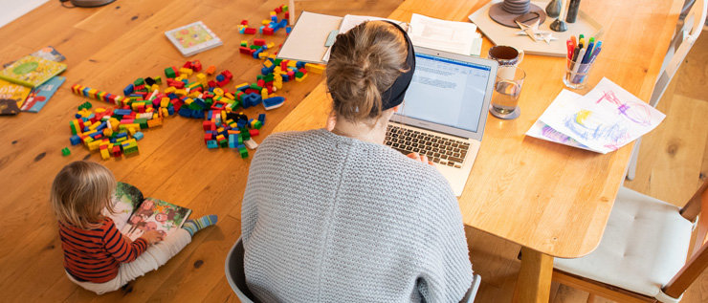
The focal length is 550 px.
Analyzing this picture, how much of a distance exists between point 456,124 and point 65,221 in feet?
4.25

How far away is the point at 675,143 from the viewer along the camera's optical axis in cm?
269

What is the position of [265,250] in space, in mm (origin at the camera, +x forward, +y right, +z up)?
(1188, -191, -215)

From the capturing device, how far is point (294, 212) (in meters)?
1.10

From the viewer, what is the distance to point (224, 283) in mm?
2098

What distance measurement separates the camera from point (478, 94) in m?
1.48

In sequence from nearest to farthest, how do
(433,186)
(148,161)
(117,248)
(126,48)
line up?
(433,186) → (117,248) → (148,161) → (126,48)

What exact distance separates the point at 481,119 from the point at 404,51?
451 mm

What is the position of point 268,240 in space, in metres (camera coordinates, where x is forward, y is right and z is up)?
(1.17, -0.18, -0.19)

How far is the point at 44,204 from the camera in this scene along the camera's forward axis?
7.87ft

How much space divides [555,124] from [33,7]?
3533 mm

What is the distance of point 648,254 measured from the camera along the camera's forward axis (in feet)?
5.32

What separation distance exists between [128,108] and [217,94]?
0.46 m

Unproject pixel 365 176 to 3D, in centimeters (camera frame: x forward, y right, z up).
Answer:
(107, 2, -5)

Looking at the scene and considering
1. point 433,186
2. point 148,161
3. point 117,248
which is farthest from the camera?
point 148,161

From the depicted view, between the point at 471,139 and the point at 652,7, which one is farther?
the point at 652,7

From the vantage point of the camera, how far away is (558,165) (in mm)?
1488

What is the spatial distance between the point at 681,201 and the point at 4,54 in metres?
3.70

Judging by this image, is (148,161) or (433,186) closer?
(433,186)

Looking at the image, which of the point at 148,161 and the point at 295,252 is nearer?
the point at 295,252

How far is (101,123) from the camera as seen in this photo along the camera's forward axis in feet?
8.93

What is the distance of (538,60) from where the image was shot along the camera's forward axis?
185 centimetres

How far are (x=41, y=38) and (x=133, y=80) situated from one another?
839 millimetres
